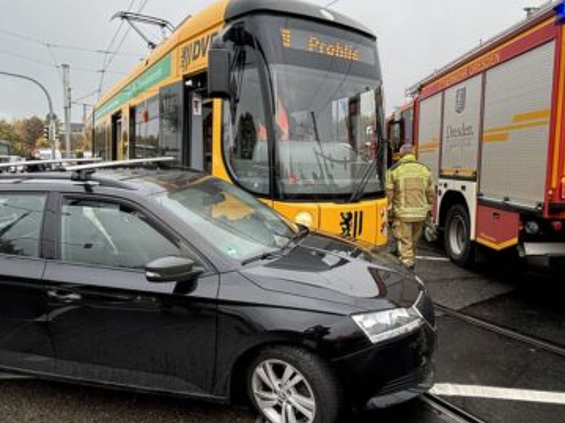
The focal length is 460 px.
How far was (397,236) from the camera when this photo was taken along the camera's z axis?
5974 mm

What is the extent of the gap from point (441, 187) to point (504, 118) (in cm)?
219

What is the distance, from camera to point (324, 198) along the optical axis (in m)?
4.86

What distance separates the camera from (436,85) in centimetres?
774

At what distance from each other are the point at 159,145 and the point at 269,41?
3079 mm

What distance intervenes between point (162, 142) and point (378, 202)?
3468mm

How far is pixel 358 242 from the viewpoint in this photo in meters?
3.93

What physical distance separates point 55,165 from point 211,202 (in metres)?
1.80

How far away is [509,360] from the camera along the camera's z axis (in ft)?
12.2

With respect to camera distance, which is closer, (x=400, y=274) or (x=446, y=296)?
(x=400, y=274)

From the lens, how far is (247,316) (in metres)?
2.68

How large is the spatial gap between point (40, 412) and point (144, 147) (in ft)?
18.7

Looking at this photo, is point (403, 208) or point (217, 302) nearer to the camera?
point (217, 302)

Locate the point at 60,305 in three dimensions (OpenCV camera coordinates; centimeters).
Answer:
(-138, 59, 302)

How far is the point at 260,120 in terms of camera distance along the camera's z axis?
4.74 meters

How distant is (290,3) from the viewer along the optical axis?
4.89 metres

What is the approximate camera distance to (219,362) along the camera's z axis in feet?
9.15

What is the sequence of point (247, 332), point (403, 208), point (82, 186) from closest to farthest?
point (247, 332)
point (82, 186)
point (403, 208)

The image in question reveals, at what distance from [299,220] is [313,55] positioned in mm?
1815

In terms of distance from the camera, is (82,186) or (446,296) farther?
(446,296)

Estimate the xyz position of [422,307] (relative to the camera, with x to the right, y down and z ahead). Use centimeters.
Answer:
(89, 61, 290)

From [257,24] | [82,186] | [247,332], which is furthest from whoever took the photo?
[257,24]

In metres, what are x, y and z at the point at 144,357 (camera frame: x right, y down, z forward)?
(-0.84, 0.89, 2.93)
